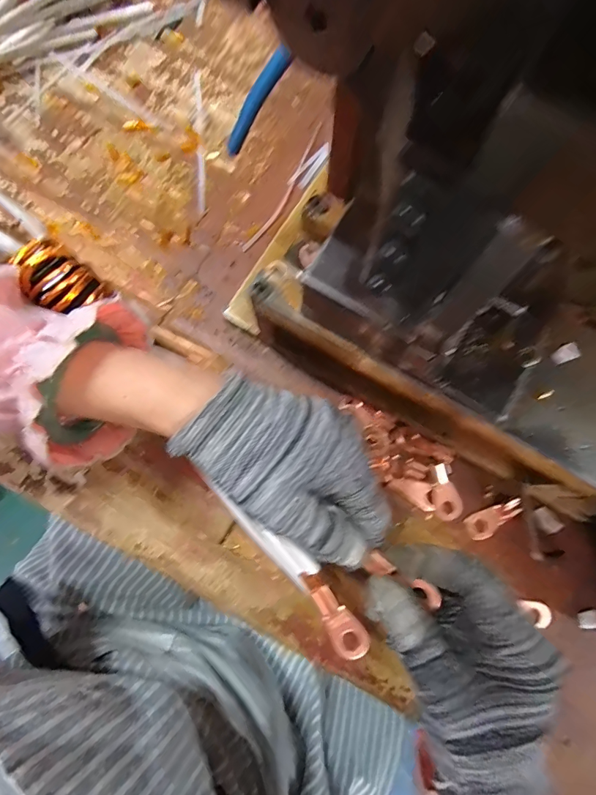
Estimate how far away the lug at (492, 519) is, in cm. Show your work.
Edge pixels: (467, 532), (522, 506)
Physical size ≈ 4.5 cm
Size in pixels = √((522 - 467)² + (532 - 506)²) = 61 px
Focal length ≈ 410 px
Distance from the camera = focal length × physical size / size in pixels = 410 × 4.5 / 61 = 30.2 cm
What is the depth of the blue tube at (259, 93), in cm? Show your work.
Edge pixels: (287, 49), (227, 151)
Physical size ≈ 7.1 cm
Size in pixels = √((287 - 227)² + (151 - 49)²) = 118 px
Distance from the camera = focal length × physical size / size in pixels = 410 × 7.1 / 118 = 24.7 cm
